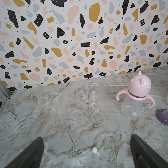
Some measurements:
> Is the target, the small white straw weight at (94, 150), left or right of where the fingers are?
right
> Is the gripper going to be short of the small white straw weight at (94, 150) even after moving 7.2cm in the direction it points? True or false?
True.
